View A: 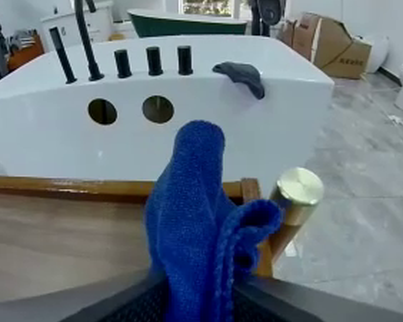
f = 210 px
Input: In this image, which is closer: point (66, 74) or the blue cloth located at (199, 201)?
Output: The blue cloth located at (199, 201)
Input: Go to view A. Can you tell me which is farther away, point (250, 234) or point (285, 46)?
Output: Point (285, 46)
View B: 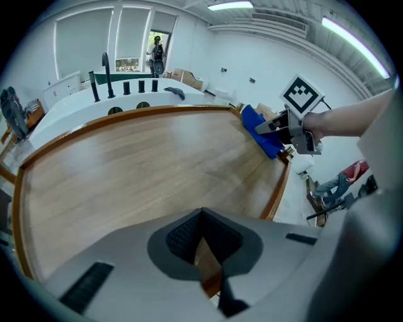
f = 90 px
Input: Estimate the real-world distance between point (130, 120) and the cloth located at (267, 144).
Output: Roughly 13.1 inches
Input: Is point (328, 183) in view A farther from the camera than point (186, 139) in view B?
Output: Yes
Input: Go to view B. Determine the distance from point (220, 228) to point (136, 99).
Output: Roughly 31.5 inches
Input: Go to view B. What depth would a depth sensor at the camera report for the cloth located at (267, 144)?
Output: Roughly 9.0 inches
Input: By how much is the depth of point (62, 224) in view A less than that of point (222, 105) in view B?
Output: 6.8 inches
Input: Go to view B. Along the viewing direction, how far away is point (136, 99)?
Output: Roughly 20.1 inches
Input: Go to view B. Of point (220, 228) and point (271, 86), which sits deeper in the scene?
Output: Point (271, 86)
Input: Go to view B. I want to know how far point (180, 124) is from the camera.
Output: Roughly 7.6 inches
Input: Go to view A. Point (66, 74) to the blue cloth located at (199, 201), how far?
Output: Roughly 30.8 inches
